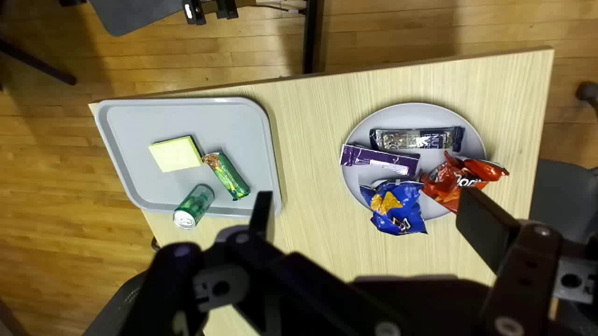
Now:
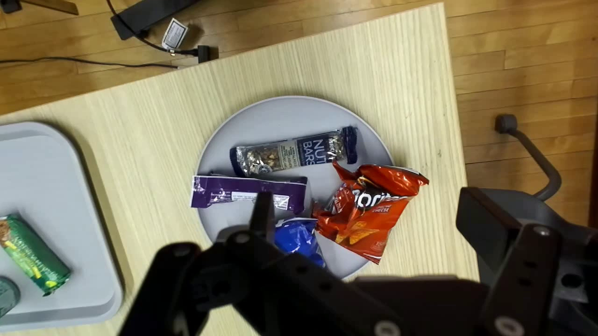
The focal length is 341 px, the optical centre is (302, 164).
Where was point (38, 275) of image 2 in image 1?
[233, 188]
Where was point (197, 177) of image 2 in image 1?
[346, 146]
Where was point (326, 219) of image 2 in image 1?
[431, 186]
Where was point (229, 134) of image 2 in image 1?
[372, 121]
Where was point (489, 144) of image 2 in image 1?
[566, 107]
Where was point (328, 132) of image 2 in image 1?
[443, 128]
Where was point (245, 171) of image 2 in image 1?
[380, 146]
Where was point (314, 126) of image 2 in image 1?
[433, 122]
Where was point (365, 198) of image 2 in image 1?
[464, 181]
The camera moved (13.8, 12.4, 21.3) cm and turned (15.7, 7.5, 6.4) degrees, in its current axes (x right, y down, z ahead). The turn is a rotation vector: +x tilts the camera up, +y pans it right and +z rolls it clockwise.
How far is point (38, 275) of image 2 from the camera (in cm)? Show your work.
Same point in image 1: (233, 188)
Lens distortion: small
Without the rotation = (233, 188) rotated by (-15.7, -7.5, -6.4) degrees = (188, 300)
Parallax in x = 188 - 38 = 150 px
Pixels from centre = 188 - 302 = -114 px
Depth = (focal length × move right - pixels from centre × move ahead) / parallax = (341 × 13.8 - (-114) × 21.3) / 150 = (4705.8 - (-2428.2)) / 150 = 7134 / 150 = 47.6 cm
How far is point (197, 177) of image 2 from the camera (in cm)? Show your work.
Same point in image 1: (346, 146)
Lens distortion: small
Without the rotation = (346, 146) rotated by (-15.7, -7.5, -6.4) degrees = (304, 238)
Parallax in x = 304 - 197 = 107 px
Pixels from centre = 304 - 302 = 2 px
Depth = (focal length × move right - pixels from centre × move ahead) / parallax = (341 × 13.8 - 2 × 21.3) / 107 = (4705.8 - 42.6) / 107 = 4663.2 / 107 = 43.6 cm
